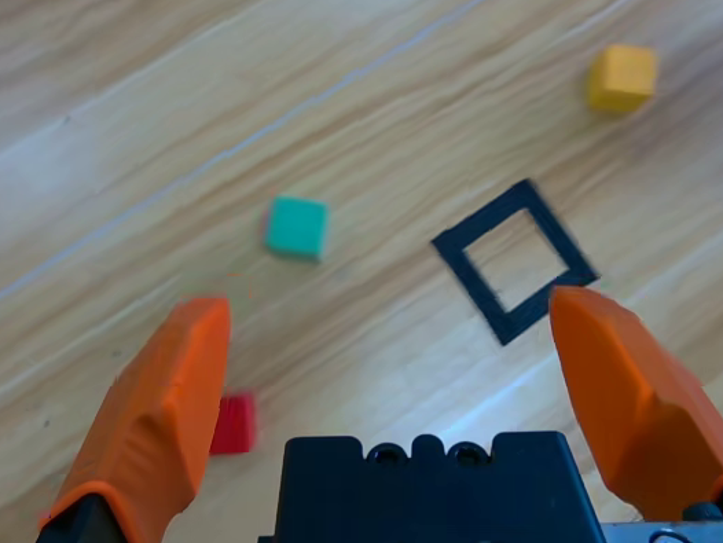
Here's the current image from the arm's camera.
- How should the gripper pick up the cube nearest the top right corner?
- Grip it gently by opposite sides.
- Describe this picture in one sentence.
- A gripper with orange fingers is above a wood-grain surface that holds a few small coloured cubes and a black four-sided outline.
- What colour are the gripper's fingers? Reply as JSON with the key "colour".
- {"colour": "orange"}
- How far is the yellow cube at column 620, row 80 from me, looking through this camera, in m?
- 0.429 m.
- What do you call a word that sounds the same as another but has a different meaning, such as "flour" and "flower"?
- It is called a homophone.
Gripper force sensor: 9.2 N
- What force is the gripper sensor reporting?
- 9.2 N
